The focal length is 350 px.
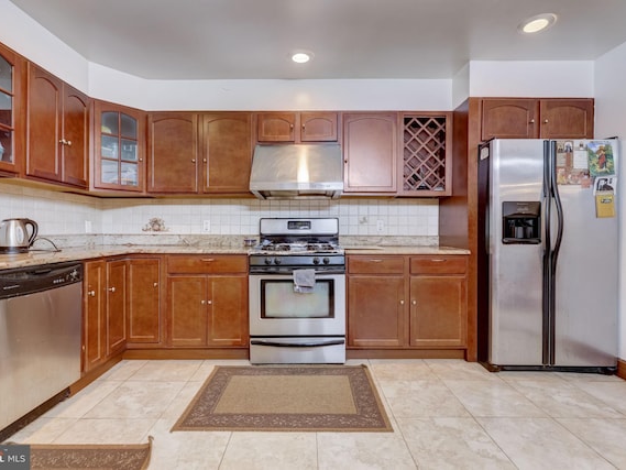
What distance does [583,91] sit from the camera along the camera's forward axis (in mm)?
2993

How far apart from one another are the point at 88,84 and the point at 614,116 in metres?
4.28

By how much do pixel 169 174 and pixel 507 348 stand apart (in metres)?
3.20

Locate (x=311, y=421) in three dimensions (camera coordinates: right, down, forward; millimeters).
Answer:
(-8, 1070, 2000)

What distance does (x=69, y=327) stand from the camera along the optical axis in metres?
2.18

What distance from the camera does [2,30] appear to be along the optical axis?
209 cm

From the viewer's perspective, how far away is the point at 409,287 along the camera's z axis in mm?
2942

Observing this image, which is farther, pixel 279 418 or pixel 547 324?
pixel 547 324

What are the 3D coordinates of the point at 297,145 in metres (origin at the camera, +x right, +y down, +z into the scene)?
(-0.14, -0.82, 3.20)

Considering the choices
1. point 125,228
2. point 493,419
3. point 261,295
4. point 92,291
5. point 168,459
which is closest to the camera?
point 168,459

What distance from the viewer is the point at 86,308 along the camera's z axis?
236 cm

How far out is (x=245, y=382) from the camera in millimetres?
2496

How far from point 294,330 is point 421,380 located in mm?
1034

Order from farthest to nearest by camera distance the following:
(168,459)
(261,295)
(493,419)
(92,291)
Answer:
(261,295), (92,291), (493,419), (168,459)

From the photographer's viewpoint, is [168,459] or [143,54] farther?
[143,54]

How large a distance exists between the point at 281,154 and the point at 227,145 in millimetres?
514

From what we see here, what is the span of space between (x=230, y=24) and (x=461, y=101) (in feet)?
6.70

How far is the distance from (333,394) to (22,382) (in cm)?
178

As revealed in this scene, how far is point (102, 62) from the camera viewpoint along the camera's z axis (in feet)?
9.61

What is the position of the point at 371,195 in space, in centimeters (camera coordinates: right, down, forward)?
(54, -37, 326)

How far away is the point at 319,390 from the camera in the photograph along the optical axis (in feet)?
7.83

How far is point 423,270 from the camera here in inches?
116

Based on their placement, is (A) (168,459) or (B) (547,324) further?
(B) (547,324)
